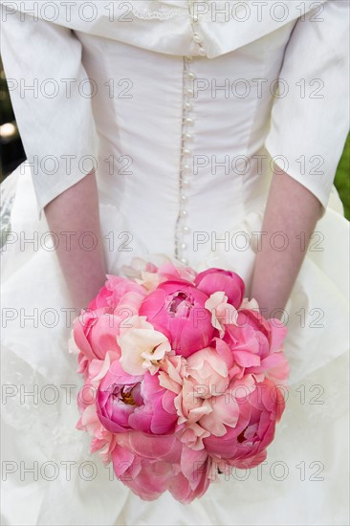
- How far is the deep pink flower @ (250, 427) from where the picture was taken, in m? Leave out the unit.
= 1.22
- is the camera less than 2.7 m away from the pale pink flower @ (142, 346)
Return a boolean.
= True
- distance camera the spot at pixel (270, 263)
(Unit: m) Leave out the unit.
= 1.36
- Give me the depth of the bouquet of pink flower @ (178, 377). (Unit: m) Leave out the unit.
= 1.19
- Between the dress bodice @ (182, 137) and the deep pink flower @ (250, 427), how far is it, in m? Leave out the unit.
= 0.39
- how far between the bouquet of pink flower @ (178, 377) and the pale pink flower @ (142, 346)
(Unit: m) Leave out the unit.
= 0.05
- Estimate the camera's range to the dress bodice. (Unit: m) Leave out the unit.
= 1.38
